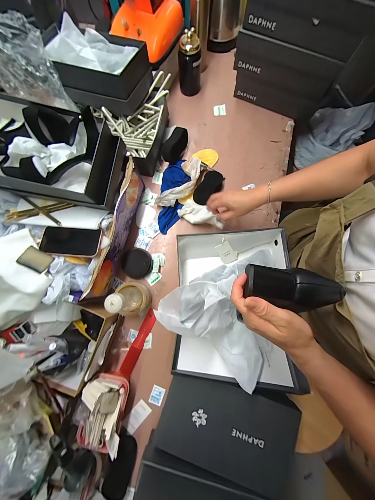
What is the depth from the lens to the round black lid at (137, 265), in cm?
55.4
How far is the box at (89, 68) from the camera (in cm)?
49.5
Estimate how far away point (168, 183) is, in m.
0.58
